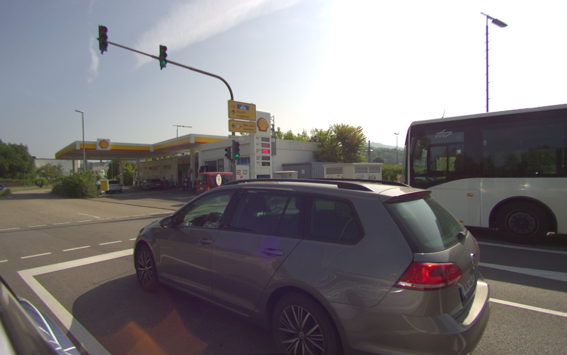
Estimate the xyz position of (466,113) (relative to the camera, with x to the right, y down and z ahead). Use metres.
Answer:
(4.60, -1.50, 7.22)

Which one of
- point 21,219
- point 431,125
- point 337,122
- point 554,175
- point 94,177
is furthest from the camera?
point 94,177

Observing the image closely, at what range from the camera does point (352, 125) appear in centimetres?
2358

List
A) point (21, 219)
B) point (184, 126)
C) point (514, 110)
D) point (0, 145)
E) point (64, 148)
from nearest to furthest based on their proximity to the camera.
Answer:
point (514, 110) → point (21, 219) → point (64, 148) → point (184, 126) → point (0, 145)

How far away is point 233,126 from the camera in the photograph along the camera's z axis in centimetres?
1501

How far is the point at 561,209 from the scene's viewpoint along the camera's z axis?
19.9ft

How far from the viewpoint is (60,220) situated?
10.9m

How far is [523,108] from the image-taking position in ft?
21.3

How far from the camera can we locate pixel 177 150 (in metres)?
36.9

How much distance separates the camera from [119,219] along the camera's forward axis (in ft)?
36.4

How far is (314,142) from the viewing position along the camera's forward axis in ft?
85.3

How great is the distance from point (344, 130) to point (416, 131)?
55.1 feet

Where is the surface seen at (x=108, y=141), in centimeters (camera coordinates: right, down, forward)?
(-1818, -364, 3141)

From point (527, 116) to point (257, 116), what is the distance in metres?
11.9

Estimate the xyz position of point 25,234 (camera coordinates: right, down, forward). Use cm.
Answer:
(-691, 154, 801)

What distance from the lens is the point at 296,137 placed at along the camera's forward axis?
2890cm

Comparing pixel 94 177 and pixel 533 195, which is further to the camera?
pixel 94 177

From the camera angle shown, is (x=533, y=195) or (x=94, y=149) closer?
(x=533, y=195)

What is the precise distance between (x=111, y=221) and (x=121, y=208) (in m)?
5.45

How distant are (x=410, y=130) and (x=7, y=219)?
1484 centimetres

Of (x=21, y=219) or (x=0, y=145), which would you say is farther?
(x=0, y=145)

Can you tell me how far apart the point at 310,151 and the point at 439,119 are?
1830 cm

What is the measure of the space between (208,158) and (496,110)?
77.3ft
